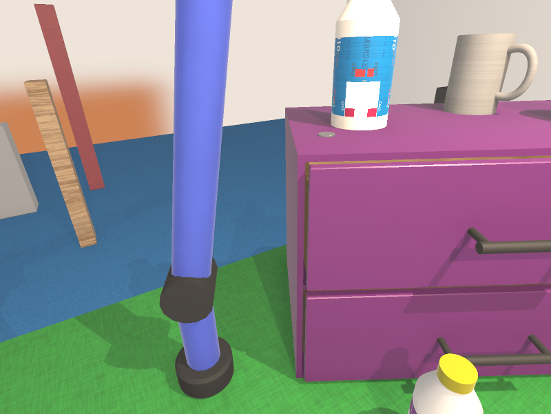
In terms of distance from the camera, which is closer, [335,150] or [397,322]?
[335,150]

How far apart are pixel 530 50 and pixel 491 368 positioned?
39.7cm

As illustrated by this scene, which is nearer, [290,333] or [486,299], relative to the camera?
[486,299]

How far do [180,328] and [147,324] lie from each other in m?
0.175

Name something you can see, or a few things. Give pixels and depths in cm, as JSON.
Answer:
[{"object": "mug", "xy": [485, 72], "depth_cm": 41.4}]

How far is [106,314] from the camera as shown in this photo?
0.536 meters

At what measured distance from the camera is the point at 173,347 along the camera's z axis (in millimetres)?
473

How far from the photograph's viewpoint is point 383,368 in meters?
0.400

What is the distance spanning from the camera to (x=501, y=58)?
0.406 metres

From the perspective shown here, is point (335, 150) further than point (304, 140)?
No

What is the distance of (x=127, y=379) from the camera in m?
0.429

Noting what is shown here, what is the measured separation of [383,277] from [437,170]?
12.4 centimetres

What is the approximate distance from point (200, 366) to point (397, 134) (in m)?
0.363

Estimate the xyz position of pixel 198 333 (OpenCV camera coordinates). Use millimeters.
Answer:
(-90, 148, 371)

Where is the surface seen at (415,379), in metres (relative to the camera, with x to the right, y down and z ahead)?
(0.185, 0.227, 0.418)

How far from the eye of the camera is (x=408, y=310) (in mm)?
359

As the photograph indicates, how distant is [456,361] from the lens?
28.3cm

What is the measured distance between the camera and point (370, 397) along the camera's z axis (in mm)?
397
